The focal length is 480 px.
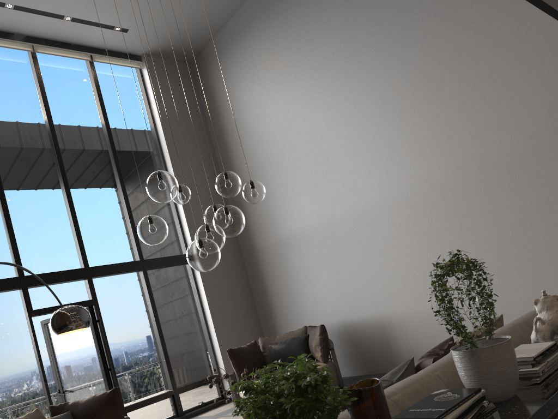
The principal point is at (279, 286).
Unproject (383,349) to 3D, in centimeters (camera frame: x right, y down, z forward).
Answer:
(144, 86, 654)

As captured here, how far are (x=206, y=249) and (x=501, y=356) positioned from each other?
2.06 metres

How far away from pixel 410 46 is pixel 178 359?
541 centimetres

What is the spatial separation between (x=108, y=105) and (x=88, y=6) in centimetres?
144

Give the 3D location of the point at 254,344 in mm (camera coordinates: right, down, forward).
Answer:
(-356, 839, 6996)

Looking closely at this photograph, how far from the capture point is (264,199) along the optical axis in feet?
25.6

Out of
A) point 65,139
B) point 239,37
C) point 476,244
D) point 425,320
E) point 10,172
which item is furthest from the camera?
point 239,37

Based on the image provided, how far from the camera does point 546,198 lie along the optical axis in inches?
188

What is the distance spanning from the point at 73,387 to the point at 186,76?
5597 mm

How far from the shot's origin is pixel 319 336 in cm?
631

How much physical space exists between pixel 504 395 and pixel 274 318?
6.49 meters

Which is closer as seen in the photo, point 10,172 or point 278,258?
point 10,172

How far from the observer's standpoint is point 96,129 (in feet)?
24.5

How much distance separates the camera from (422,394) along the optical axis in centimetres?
185

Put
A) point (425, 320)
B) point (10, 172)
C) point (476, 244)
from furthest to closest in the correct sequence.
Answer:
point (10, 172)
point (425, 320)
point (476, 244)

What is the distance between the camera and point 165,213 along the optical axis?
7945mm

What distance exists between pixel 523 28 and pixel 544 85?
611mm

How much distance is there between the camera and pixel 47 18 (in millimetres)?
6613

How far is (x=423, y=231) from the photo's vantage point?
19.1 feet

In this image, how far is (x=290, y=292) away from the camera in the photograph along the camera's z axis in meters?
7.72

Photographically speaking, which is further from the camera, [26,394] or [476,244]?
[26,394]

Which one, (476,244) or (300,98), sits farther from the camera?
(300,98)

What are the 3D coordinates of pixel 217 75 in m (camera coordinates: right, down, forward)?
(-1.06, -3.63, 8.16)
